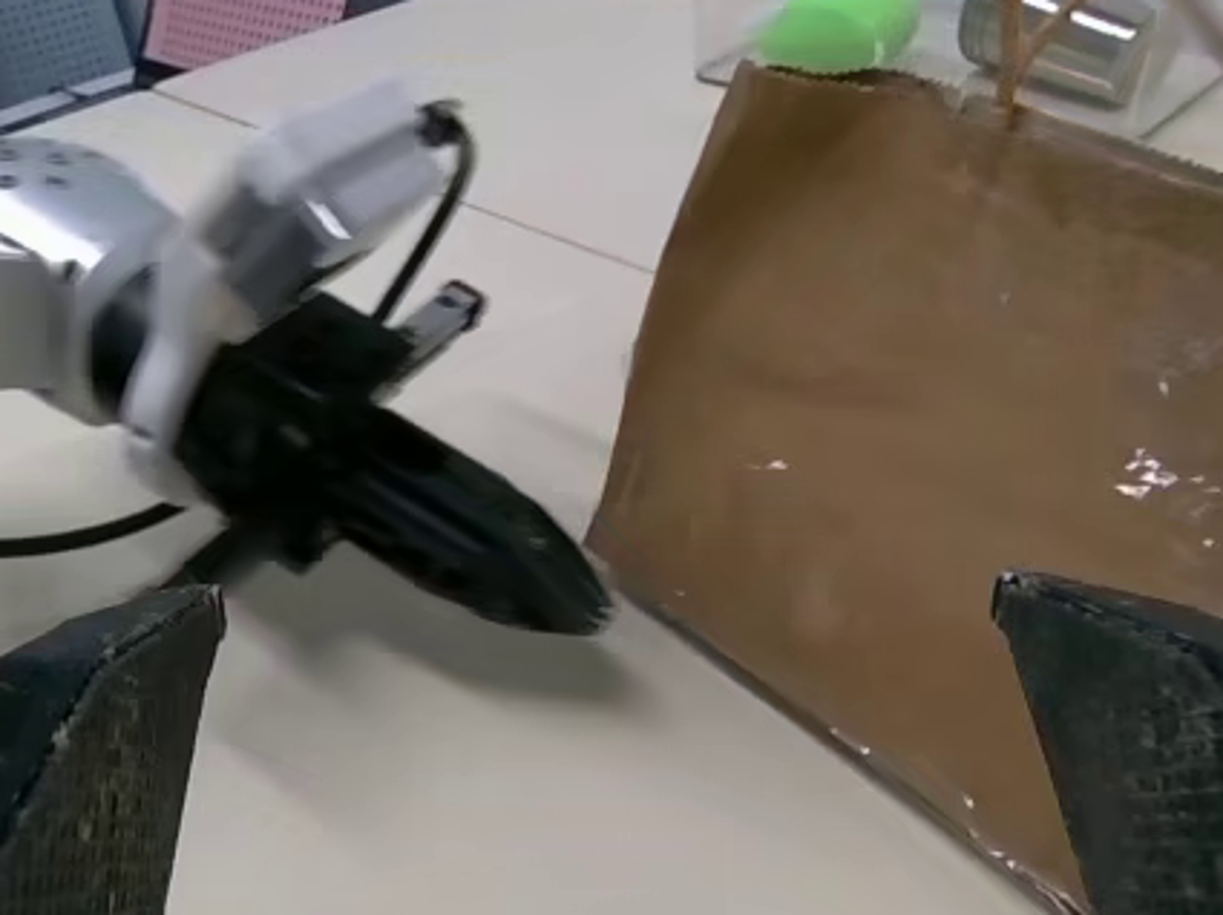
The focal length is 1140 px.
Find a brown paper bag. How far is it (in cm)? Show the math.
Pixel: (962, 343)
Edges: (952, 821), (1149, 153)
Apparent size = sqrt((1149 - 952)^2 + (821 - 153)^2) = 696 px
True size ≈ 14.1 cm
Depth = focal length * true size / apparent size = 1140 * 14.1 / 696 = 23.1 cm
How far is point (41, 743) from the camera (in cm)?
6.8
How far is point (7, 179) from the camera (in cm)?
28.5
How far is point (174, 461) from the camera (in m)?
0.272
